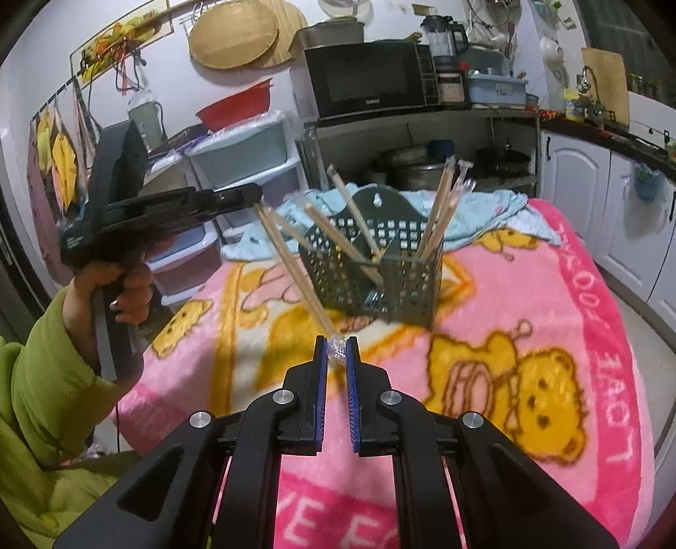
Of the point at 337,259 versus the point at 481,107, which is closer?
the point at 337,259

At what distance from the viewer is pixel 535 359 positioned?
242 millimetres

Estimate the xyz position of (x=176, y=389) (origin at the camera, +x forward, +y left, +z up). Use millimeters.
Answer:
(318, 241, -171)

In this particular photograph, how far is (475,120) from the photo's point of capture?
3.968 ft

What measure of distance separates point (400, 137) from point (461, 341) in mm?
1170

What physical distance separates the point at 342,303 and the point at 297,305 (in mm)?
84

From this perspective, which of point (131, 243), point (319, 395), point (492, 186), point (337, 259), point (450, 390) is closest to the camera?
point (319, 395)

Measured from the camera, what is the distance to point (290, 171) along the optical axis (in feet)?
2.795

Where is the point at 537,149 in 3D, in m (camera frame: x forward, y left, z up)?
(0.994, -1.046, 0.661)

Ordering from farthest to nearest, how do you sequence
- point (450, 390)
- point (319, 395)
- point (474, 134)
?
point (474, 134), point (450, 390), point (319, 395)

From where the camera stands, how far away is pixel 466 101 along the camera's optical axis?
0.799m

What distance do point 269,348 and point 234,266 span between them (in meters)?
0.286

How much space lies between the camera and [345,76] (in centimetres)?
67.2

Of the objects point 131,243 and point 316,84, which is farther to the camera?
point 316,84

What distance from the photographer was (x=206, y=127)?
0.765m

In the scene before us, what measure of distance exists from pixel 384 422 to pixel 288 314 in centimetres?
35.1

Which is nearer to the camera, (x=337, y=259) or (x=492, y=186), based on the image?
(x=337, y=259)

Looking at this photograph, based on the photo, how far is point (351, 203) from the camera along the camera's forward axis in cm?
34.2

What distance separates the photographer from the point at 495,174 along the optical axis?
3.589 feet

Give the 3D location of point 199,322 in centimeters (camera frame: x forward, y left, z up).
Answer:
(44.0, 25.5, -8.8)

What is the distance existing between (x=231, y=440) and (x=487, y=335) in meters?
0.318

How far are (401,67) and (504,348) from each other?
0.885 meters

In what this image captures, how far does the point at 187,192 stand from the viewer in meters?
0.163
